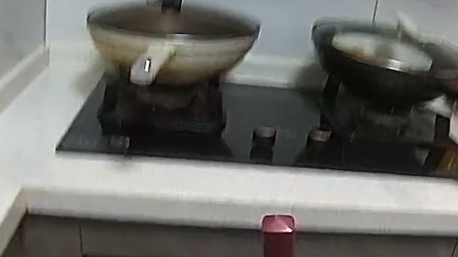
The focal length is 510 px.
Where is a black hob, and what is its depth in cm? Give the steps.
Pixel: (214, 122)
Edges: (82, 107), (450, 135)
Size in the image = √((450 − 82)² + (135 − 107)²) = 369 px
Physical size ≈ 70.7 cm
Depth = focal length × physical size / size in the image = 510 × 70.7 / 369 = 97.7 cm
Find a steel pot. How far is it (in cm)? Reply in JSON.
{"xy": [158, 40], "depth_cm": 78.1}
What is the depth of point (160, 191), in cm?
68.8
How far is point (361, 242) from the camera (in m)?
0.775
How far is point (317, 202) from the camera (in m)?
0.725
